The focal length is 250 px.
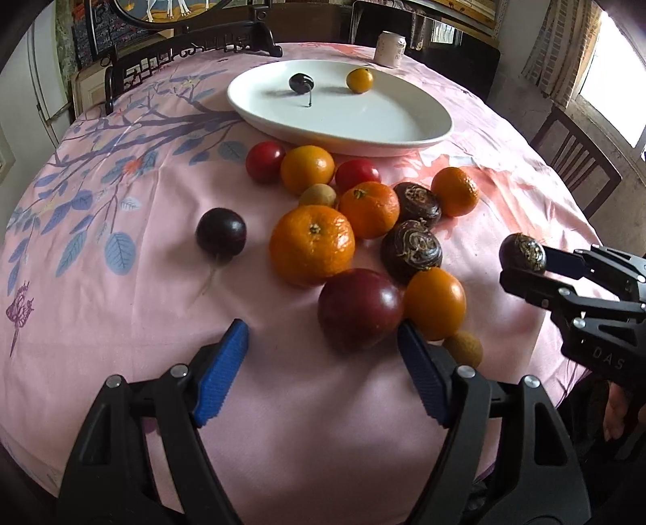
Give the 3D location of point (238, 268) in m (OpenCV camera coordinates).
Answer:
(-0.049, 0.007, 0.138)

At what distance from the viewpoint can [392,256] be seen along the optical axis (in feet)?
0.458

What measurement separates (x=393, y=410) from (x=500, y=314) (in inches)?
4.02

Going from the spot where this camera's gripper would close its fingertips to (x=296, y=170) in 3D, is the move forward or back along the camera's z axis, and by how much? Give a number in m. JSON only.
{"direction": "forward", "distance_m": 0.024}

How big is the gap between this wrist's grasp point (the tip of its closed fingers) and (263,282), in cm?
3.9

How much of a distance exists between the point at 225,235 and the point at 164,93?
0.369 m

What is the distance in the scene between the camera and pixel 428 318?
108 millimetres

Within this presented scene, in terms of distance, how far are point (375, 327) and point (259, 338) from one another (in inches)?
2.30

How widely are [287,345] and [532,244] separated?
0.549 ft

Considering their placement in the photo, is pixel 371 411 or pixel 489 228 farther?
pixel 489 228

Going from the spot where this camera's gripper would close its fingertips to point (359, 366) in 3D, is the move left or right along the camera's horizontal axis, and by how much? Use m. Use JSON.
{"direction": "right", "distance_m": 0.018}

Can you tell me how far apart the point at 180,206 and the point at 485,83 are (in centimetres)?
172.9

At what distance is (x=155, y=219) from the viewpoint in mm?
149

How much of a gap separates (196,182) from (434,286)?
0.179 m

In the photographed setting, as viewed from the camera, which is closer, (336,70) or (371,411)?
(371,411)

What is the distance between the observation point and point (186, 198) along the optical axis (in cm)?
16.2

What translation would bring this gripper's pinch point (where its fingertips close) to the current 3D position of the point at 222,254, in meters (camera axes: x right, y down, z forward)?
(-0.057, -0.036, 0.003)

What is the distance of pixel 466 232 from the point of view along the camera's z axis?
0.176 metres

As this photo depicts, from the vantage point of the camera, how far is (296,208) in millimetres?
129

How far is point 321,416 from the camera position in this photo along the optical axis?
0.323 ft

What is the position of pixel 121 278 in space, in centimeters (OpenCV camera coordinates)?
(-13.2, 1.4, 12.2)

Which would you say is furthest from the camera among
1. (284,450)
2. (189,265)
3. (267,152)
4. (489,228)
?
(489,228)

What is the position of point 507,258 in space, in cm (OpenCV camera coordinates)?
(12.0, 0.1, 12.9)

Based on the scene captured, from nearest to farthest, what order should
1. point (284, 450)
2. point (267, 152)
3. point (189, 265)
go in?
point (284, 450) < point (189, 265) < point (267, 152)

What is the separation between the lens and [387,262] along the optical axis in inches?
5.62

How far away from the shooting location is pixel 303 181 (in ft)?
0.514
